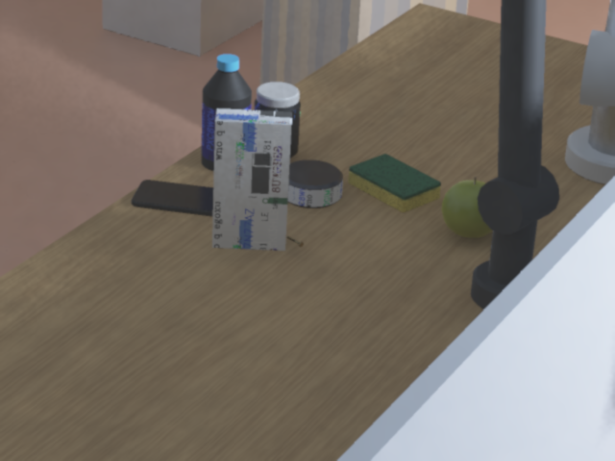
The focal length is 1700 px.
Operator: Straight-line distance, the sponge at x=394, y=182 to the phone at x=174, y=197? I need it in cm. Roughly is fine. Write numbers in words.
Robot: Thirty centimetres
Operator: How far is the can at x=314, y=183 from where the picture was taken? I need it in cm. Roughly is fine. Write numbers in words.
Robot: Two hundred twenty-eight centimetres
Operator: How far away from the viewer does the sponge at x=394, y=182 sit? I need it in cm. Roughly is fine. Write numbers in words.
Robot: Two hundred thirty-one centimetres
